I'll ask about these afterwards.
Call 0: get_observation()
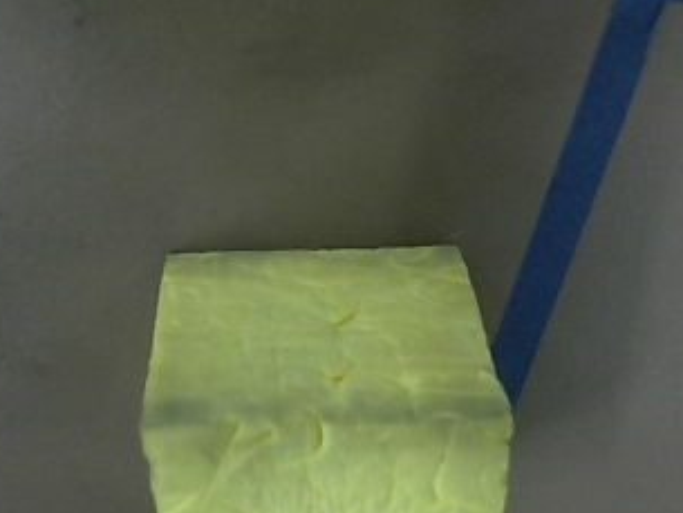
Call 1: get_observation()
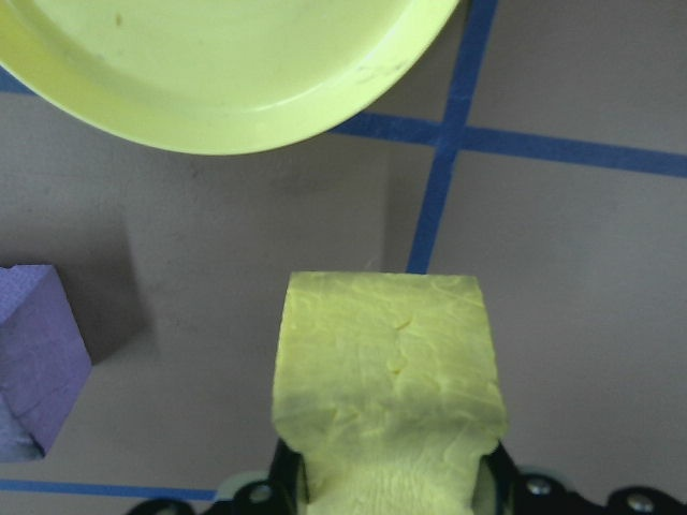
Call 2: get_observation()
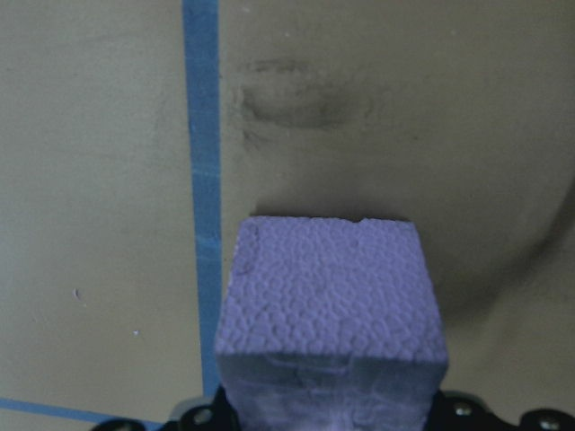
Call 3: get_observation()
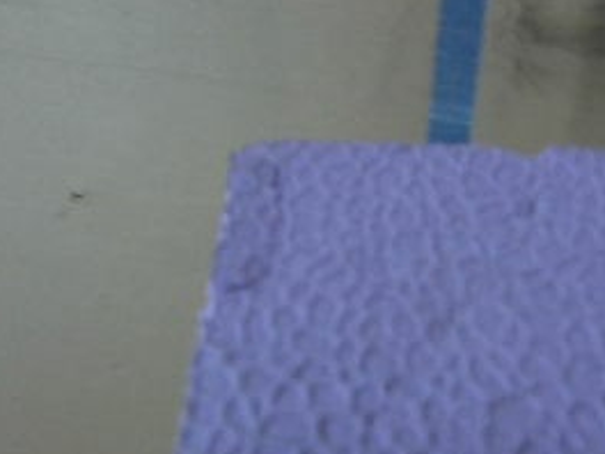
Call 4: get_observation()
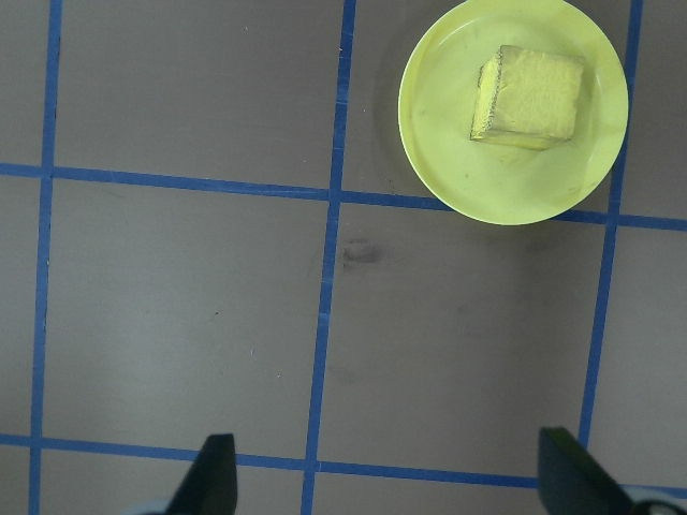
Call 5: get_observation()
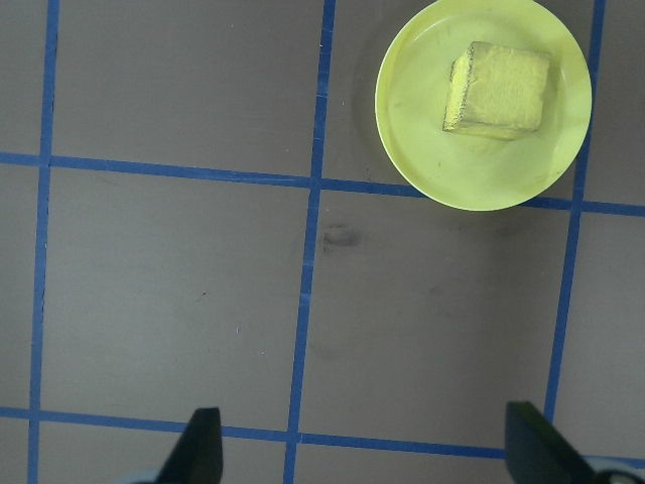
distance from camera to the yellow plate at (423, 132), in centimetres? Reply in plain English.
Depth: 41.2 cm.
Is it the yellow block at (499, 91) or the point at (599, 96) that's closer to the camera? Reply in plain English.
The yellow block at (499, 91) is in front.
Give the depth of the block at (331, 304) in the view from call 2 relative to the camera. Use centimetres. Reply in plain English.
About 10.6 cm from the camera.
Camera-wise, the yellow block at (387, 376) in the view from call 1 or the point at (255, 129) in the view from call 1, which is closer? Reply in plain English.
The closer one is the yellow block at (387, 376) in the view from call 1.
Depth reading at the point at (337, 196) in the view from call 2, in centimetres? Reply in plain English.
Estimated at 14.1 cm.
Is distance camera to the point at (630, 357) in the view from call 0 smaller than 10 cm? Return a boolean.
False
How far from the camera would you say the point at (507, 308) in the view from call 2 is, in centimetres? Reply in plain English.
16.0 cm, roughly.
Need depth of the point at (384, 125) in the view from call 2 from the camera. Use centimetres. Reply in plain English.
It's about 12.6 cm away.
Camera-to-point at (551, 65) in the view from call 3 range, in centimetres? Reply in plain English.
Roughly 22.8 cm.
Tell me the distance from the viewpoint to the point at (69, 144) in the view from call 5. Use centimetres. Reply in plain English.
I'd estimate 41.6 cm.
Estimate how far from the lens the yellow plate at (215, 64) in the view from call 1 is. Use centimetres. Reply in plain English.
Close to 18.3 cm.
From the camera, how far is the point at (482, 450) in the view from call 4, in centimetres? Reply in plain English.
Somewhere near 43.9 cm.
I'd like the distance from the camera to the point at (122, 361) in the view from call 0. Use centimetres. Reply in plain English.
Maybe 22.8 cm.
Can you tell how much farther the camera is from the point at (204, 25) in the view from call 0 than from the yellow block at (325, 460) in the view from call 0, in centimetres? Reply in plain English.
Approximately 2.6 cm.
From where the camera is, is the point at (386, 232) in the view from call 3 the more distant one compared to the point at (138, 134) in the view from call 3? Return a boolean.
False
